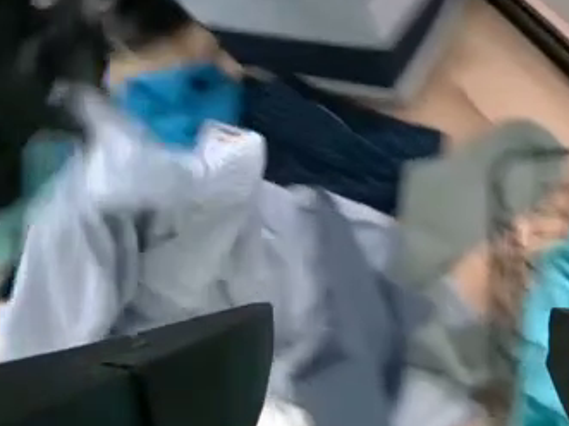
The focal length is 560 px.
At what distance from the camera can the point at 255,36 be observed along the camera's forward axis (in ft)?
1.87

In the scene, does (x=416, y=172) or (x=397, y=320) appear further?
(x=416, y=172)

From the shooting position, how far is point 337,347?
38.1cm

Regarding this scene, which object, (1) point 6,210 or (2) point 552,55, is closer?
(2) point 552,55

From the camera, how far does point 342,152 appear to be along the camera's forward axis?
1.716ft

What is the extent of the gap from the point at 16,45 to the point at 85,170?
68 millimetres

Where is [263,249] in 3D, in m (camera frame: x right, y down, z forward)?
(-0.014, 0.028, 0.428)

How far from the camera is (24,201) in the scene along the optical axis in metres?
0.65

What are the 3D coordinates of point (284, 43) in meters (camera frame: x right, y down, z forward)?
(0.002, -0.163, 0.550)

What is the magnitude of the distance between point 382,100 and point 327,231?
192 millimetres

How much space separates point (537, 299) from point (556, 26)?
1.145 ft

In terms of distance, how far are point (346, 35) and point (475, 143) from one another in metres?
0.15

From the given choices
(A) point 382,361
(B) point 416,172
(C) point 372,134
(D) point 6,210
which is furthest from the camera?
(D) point 6,210

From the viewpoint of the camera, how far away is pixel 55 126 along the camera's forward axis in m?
0.31

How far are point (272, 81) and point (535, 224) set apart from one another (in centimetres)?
33.1

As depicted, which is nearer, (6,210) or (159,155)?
(159,155)

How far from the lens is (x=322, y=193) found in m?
0.48

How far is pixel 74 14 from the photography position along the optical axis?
311mm

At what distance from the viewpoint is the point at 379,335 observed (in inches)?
15.54

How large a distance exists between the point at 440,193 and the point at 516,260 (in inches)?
3.40

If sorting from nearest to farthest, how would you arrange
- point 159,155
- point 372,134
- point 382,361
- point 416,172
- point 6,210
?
point 159,155 → point 382,361 → point 416,172 → point 372,134 → point 6,210

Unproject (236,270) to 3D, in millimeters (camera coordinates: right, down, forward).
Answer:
(-33, 41, 404)

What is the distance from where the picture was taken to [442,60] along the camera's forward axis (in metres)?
0.60
